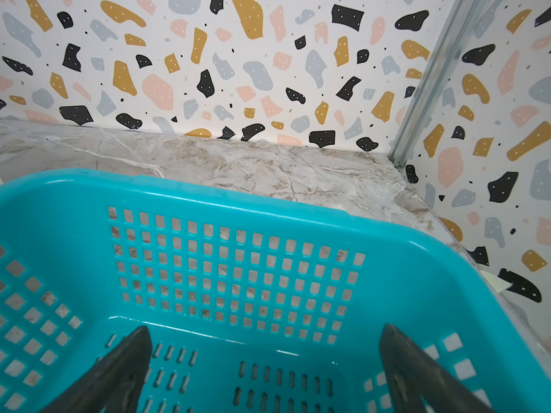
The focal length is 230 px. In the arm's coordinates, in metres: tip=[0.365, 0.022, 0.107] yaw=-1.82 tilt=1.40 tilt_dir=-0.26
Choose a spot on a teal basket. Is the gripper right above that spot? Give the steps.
Teal basket: pixel (265, 287)
Going straight down, the gripper lands at: (251, 410)
Gap right in the picture ≈ 0.004 m
Gap up in the picture ≈ 0.046 m
Picture right, in the arm's axes = (cos(yaw), sin(yaw)) = (cos(-1.82), sin(-1.82)) = (-0.247, -0.969)
Picture up, in the arm's axes = (-sin(yaw), cos(yaw)) = (0.969, -0.247)
Move = gap right × picture right + gap up × picture up = 0.004 × (-0.247, -0.969) + 0.046 × (0.969, -0.247) = (0.044, -0.015) m
Goal = tip + move = (0.365, 0.022) + (0.044, -0.015) = (0.409, 0.007) m
Length of the move = √(0.044² + (-0.015)²) = 0.046 m
Lined up (within 0.02 m)? 0.046 ≥ 0.02, so no
